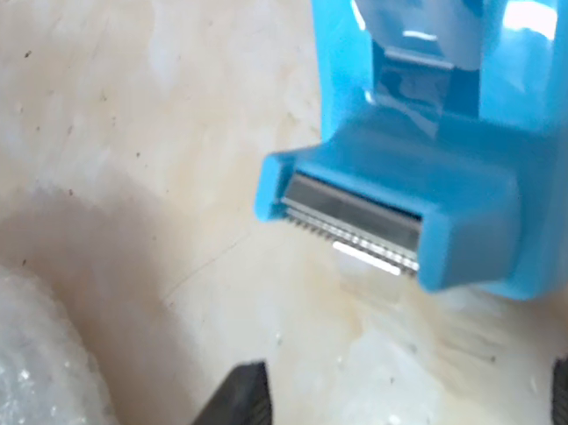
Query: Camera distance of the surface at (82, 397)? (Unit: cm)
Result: Maybe 17.9 centimeters.
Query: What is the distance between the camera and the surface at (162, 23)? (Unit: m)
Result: 0.187 meters.
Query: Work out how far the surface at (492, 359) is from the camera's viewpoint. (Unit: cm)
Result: Maybe 12.0 centimeters.
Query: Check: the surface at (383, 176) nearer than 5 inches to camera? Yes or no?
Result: Yes.
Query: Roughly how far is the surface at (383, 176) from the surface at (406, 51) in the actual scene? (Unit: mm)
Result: approx 20 millimeters
